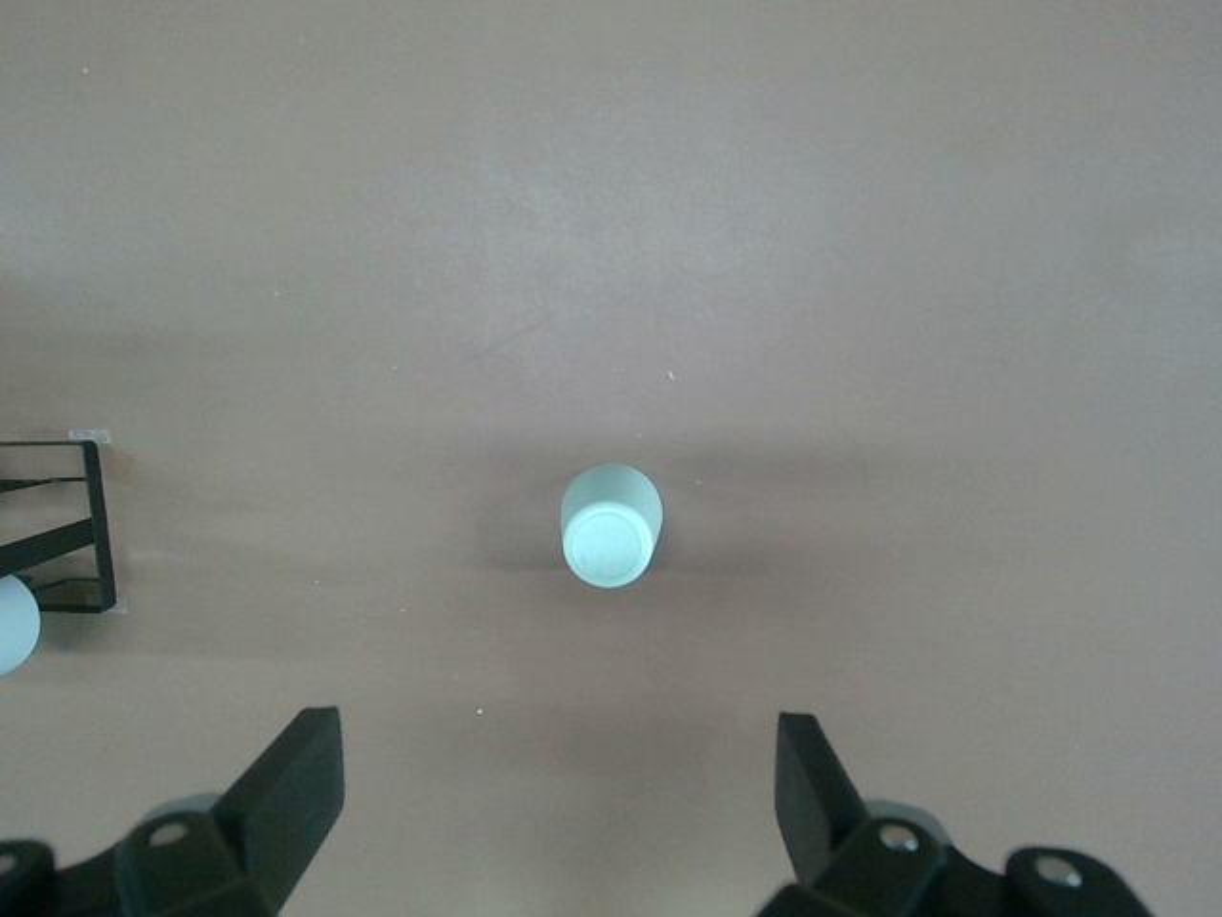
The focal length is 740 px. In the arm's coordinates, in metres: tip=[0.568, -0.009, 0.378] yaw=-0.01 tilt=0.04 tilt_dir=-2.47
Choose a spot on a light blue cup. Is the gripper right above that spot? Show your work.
Light blue cup: at (613, 505)
Spot straight below the gripper: (611, 476)
Gap right in the picture ≈ 0.002 m
Gap up in the picture ≈ -0.011 m
Picture right, in the arm's axes = (cos(yaw), sin(yaw)) = (cos(-0.01), sin(-0.01)) = (1.000, -0.010)
Picture up, in the arm's axes = (-sin(yaw), cos(yaw)) = (0.010, 1.000)
Move = gap right · picture right + gap up · picture up = 0.002 · (1.000, -0.010) + (-0.011) · (0.010, 1.000) = (0.002, -0.011) m
New position = tip + move = (0.568, -0.009) + (0.002, -0.011) = (0.570, -0.020) m
Length of the move = √(0.002² + (-0.011)²) = 0.011 m
Lined up (within 0.02 m)? 0.011 < 0.02, so yes
